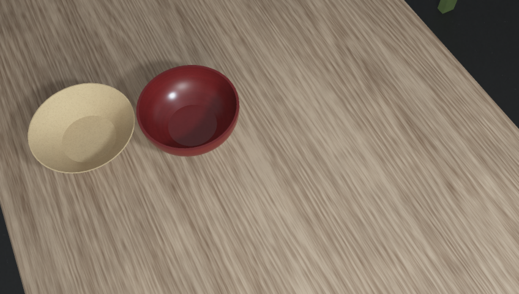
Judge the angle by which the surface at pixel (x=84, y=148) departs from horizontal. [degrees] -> 0
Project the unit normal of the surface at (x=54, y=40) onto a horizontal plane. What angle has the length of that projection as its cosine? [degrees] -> 90
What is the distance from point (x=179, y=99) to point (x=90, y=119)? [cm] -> 12.0
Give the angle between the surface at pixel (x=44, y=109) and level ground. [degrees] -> 47
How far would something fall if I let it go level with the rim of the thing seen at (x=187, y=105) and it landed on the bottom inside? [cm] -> 4.5
